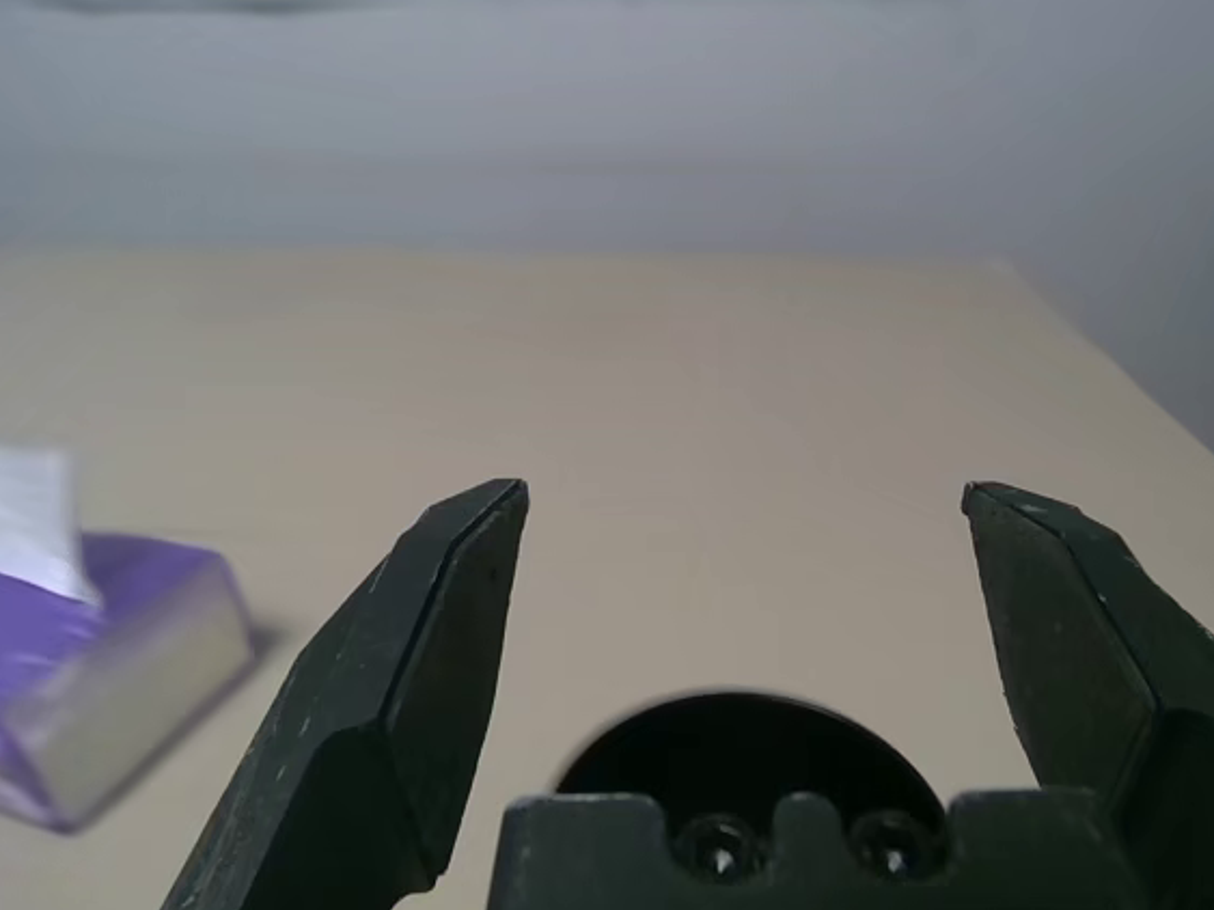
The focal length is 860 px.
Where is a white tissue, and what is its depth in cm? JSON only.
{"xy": [29, 529], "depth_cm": 31.7}
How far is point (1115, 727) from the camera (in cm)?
8.3
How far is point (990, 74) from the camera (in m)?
1.235
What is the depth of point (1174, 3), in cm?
118.5
